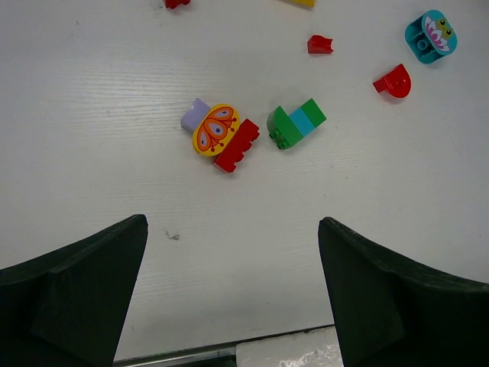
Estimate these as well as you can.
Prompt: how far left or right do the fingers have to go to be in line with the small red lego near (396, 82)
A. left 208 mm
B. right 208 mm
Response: B

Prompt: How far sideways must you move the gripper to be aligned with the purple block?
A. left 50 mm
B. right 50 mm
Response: A

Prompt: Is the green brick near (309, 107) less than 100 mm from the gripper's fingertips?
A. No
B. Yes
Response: A

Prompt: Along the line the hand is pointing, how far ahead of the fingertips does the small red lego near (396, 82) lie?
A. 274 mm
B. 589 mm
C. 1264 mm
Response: A

